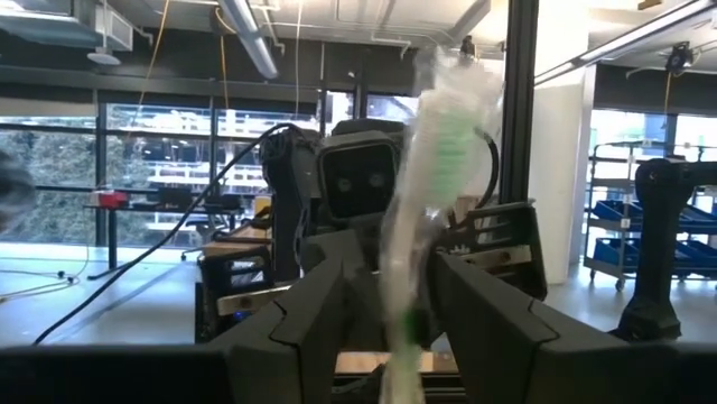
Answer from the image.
<question>Depth of the wrapped green-bristled toothbrush @ (431,191) from the viewer?</question>
<answer>10 cm</answer>
<question>How far from the wrapped green-bristled toothbrush @ (431,191) is the point at (590,120)?</question>
<answer>524 cm</answer>
<question>Does the point at (332,355) appear closer to the camera than the point at (698,276) in this picture? (Y/N)</question>
<answer>Y</answer>
<question>So how far away from us is the point at (590,120) in this picture?</question>
<answer>440 cm</answer>
<question>Which has the lower depth value, the point at (552,203) or the point at (352,236)?</question>
<answer>the point at (352,236)</answer>
<question>Could you estimate how far the point at (543,97) is from the camera?</question>
<answer>421 cm</answer>
<question>Please estimate how far the point at (552,203) lies from the point at (332,355).</question>
<answer>470 cm</answer>
